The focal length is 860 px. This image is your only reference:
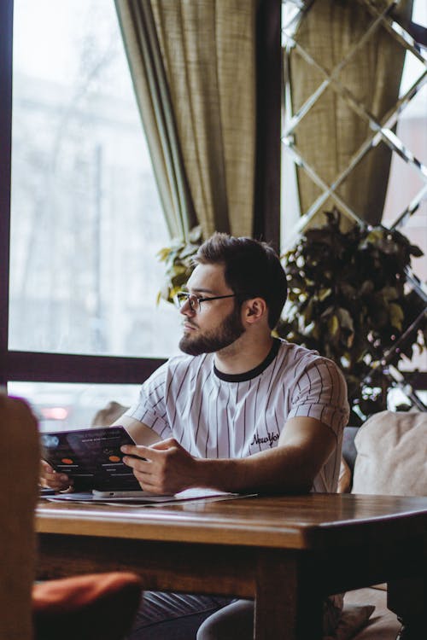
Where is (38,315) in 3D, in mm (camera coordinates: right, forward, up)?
(-737, 3613, 20)

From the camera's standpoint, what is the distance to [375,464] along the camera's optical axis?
8.69 ft

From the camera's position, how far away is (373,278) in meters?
4.11

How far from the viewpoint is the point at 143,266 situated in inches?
161

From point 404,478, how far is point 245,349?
2.11 feet

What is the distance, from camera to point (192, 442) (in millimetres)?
2311

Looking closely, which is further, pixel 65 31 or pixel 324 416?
pixel 65 31

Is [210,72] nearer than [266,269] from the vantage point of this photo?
No

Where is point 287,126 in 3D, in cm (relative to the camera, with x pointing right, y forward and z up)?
(42, 483, 109)

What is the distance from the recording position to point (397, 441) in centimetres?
266

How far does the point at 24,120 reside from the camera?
3625 millimetres

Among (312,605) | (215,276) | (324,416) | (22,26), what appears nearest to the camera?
(312,605)

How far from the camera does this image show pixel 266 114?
458 centimetres

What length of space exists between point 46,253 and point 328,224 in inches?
54.8

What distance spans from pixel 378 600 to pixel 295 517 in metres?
1.34

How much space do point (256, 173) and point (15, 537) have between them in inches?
153

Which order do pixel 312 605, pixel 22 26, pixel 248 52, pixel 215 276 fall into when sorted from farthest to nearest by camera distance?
pixel 248 52
pixel 22 26
pixel 215 276
pixel 312 605

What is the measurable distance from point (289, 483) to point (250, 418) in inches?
13.3

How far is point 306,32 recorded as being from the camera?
16.0 feet

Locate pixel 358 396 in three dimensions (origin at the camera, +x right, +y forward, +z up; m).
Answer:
(0.72, 4.26, -0.38)

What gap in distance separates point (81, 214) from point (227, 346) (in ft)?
5.53

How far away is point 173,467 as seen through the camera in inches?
64.9

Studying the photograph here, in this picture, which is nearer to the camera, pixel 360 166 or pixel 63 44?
pixel 63 44
